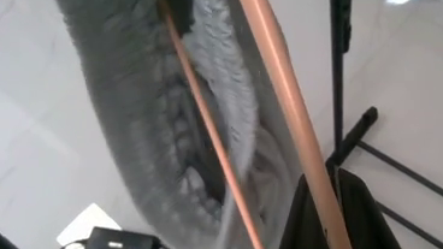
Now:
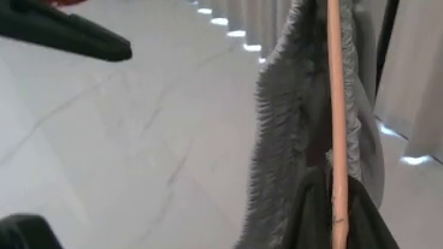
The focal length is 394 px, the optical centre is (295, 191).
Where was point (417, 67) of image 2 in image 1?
out of view
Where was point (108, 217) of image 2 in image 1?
[88, 159]
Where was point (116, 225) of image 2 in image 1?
[99, 166]
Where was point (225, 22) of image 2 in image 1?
out of view
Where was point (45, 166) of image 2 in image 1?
out of view
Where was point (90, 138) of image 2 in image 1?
[31, 76]
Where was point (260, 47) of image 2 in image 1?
out of view
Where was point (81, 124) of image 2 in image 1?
[13, 61]
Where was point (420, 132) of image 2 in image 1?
out of view
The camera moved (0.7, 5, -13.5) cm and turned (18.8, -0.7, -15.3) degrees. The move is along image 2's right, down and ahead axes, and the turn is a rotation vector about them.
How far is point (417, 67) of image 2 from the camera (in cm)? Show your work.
Match in image 1: out of view, so can't triangulate
Estimated depth ≈ 159.1 cm
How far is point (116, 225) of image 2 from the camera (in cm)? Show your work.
Match in image 1: (99, 166)
Lens distortion: small
Without the rotation = (99, 166) rotated by (-18.8, 0.7, 15.3) degrees = (99, 244)
Disparity in y = 244 − 225 = 19 px
Pixels from centre = 244 − 191 = 53 px
Depth = (focal length × move down − pixels from centre × move ahead) / disparity = (394 × 5 − 53 × (-13.5)) / 19 = (1970 − (-715.5)) / 19 = 2685.5 / 19 = 141.3 cm
